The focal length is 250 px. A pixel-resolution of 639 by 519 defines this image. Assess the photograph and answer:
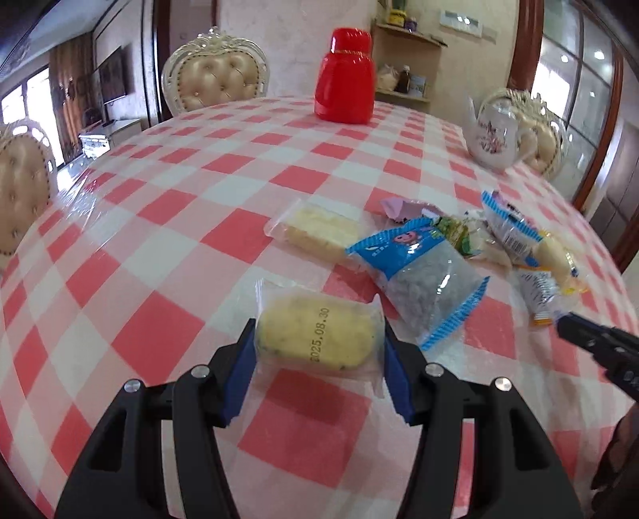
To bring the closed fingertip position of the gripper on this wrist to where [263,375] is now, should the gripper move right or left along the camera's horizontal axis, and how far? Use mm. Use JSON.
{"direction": "left", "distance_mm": 31}

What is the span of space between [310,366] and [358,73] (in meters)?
0.54

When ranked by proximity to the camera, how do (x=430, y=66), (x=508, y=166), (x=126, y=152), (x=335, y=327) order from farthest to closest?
(x=430, y=66) > (x=508, y=166) > (x=126, y=152) > (x=335, y=327)

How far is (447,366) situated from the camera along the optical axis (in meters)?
0.14

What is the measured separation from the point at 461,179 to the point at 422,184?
0.351ft

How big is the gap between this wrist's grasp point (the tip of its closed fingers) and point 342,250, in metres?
0.07

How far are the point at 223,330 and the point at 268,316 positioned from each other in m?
0.05

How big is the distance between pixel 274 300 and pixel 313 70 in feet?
4.29

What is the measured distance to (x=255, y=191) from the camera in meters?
0.25

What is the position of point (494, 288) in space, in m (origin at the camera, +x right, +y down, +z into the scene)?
(0.163, 0.024, 0.185)

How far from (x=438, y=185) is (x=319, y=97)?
322mm

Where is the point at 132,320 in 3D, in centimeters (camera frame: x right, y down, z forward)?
(-13.2, 4.1, 13.5)

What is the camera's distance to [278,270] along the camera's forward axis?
17.9 cm

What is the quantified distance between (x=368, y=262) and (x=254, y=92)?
1.23 m

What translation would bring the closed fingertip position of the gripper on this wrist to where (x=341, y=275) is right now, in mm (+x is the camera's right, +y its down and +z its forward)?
(17, -25, 51)

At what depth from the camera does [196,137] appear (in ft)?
1.27

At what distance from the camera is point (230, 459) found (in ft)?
0.29

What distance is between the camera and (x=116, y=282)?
0.503 feet

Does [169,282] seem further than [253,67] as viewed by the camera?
No

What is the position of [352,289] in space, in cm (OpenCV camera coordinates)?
(2.4, 1.9, 17.3)

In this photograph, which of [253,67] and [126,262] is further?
[253,67]

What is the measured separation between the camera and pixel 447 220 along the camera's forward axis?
17.7cm

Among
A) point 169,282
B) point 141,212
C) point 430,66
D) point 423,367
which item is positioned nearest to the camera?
point 423,367

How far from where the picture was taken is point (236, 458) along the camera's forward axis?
90 millimetres

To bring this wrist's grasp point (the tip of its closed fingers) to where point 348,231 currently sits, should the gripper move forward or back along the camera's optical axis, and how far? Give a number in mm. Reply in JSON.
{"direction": "forward", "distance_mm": 60}

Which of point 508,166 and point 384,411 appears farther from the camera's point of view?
point 508,166

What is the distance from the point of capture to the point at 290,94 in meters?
1.10
